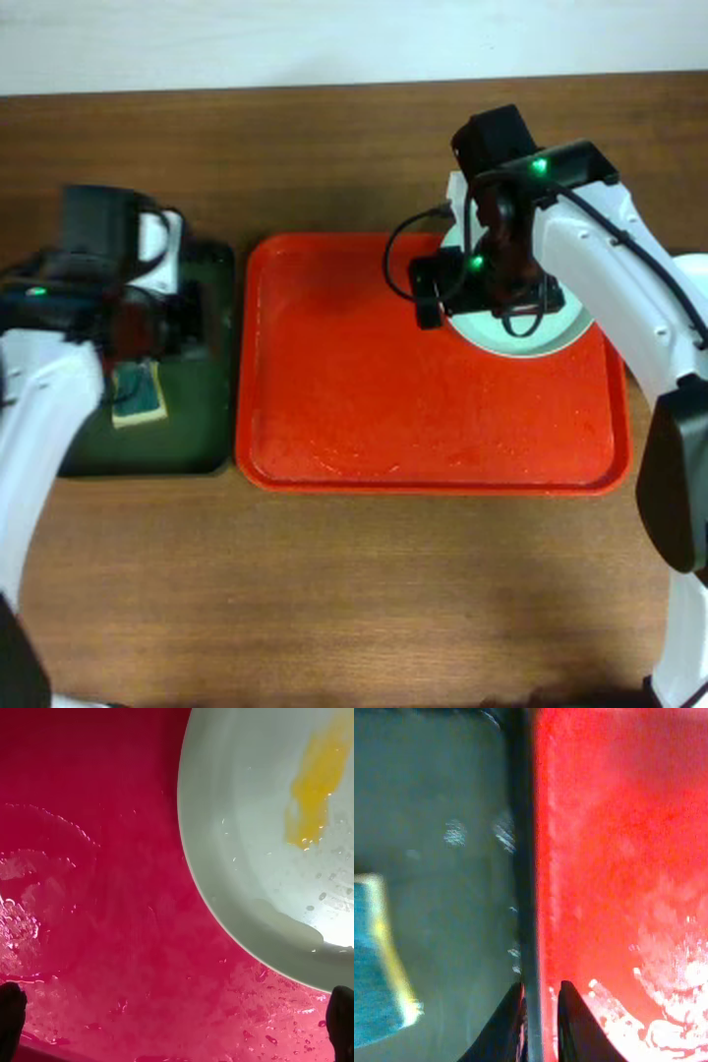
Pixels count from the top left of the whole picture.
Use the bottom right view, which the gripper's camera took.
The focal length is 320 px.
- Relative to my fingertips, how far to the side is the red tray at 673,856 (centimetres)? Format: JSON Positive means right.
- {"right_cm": 9.8}
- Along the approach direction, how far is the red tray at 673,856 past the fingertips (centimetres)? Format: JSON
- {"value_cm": 15.7}
